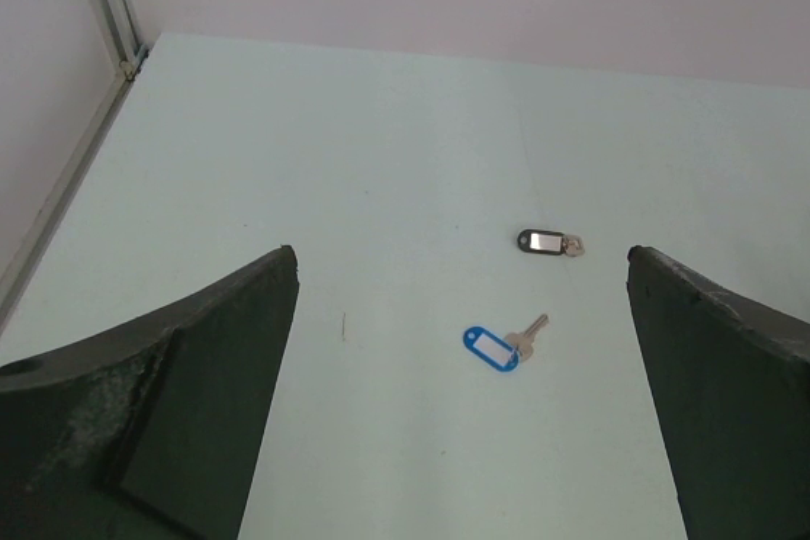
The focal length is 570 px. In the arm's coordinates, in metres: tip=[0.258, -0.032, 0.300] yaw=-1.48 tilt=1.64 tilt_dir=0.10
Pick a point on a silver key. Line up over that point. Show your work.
Silver key: pixel (521, 340)
Going straight down, the gripper lands at: (401, 537)
Error right in the picture ≈ 0.086 m
Error up in the picture ≈ 0.145 m
Picture right, in the arm's axes = (cos(yaw), sin(yaw)) = (cos(-1.48), sin(-1.48)) = (0.091, -0.996)
Picture up, in the arm's axes = (-sin(yaw), cos(yaw)) = (0.996, 0.091)
Move = error right * picture right + error up * picture up = 0.086 * (0.091, -0.996) + 0.145 * (0.996, 0.091) = (0.152, -0.072) m
Goal = tip + move = (0.258, -0.032) + (0.152, -0.072) = (0.410, -0.104) m
Distance to move = sqrt(0.152^2 + (-0.072)^2) = 0.168 m
Lined up before the move (within 0.02 m)? 0.168 >= 0.02, so no
